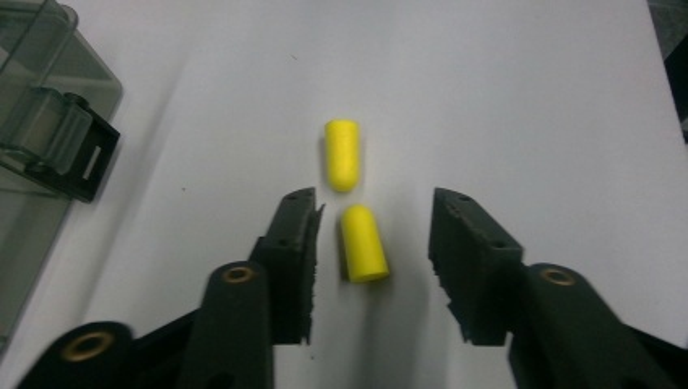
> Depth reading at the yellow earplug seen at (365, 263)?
~10.6 cm
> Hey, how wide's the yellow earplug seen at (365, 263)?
~1.1 cm
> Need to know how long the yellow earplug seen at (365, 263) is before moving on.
~2.5 cm
